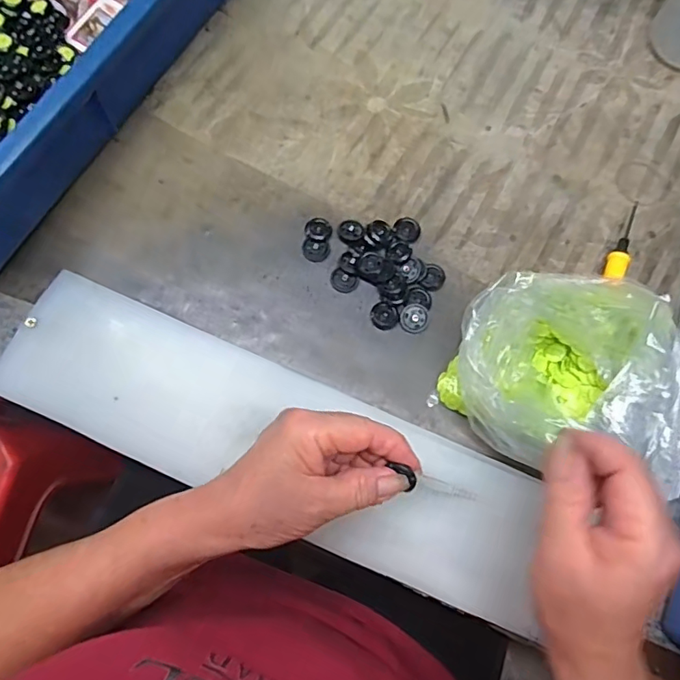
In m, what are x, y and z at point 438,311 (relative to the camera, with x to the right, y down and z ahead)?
(0.071, -0.021, 0.368)

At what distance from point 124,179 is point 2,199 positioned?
0.091m

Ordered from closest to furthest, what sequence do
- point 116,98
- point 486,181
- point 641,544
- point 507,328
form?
point 641,544
point 507,328
point 116,98
point 486,181

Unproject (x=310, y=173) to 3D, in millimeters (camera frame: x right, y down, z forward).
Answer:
(-23, -129, 393)

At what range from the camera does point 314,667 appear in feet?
0.860

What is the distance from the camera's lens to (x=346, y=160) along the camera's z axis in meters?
0.398

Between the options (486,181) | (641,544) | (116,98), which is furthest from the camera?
(486,181)

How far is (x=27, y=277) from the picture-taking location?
1.182ft

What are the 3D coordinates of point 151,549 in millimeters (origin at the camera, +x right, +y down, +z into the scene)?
(-94, 104, 253)

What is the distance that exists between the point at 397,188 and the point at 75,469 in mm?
459

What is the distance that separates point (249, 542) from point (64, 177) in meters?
0.281

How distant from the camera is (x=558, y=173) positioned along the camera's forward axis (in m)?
0.402

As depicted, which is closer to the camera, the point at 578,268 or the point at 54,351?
the point at 54,351

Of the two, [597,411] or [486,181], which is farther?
[486,181]

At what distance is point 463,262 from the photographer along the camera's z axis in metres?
0.382

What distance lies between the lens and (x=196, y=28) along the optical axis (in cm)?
40.5

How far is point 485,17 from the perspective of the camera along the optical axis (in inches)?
16.97

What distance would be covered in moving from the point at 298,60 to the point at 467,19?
0.487 feet

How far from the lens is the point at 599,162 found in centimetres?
40.7

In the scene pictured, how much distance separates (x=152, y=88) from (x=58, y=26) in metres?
0.085

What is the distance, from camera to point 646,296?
1.038ft

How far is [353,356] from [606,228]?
8.71 inches

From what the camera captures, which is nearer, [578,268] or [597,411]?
[597,411]
